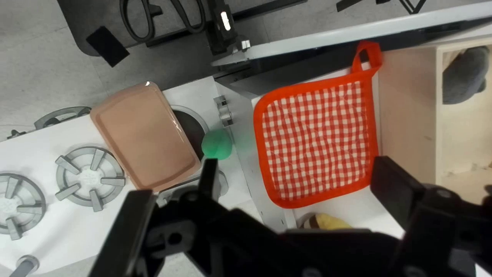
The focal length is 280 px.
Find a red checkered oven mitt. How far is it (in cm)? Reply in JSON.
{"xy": [314, 140], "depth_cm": 24.6}
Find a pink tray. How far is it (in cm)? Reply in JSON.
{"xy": [146, 134], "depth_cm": 59.0}
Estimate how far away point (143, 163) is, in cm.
60.3
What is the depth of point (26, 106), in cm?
96.4
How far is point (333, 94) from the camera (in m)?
0.236
